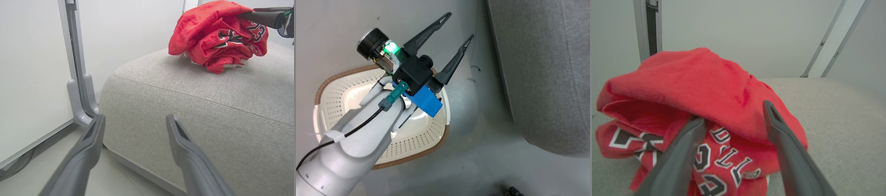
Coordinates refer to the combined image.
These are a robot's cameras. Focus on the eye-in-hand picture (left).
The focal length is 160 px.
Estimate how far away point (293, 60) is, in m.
0.405
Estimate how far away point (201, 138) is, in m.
0.285
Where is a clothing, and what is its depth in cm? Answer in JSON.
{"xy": [219, 37], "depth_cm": 29.2}
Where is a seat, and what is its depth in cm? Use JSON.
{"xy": [225, 109], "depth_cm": 26.6}
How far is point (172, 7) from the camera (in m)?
1.125
